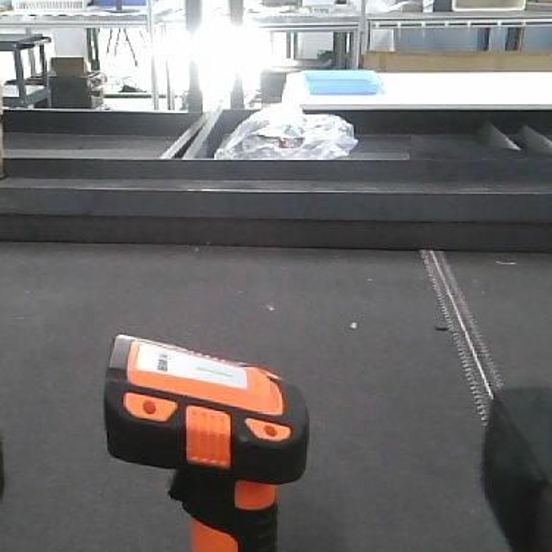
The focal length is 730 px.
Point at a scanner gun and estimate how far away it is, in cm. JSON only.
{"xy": [204, 442], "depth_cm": 33.0}
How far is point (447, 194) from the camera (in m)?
0.901
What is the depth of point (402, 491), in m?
0.524
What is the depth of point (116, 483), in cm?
53.5
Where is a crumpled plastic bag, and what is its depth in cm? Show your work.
Location: (282, 134)
Opposite edges: (234, 132), (353, 132)
Size in the image = 353 − 234 = 119 px
True size ≈ 27.2 cm
Distance = focal length × true size / size in the image = 730 × 27.2 / 119 = 166.9 cm
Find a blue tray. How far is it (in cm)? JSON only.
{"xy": [342, 82], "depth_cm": 225.5}
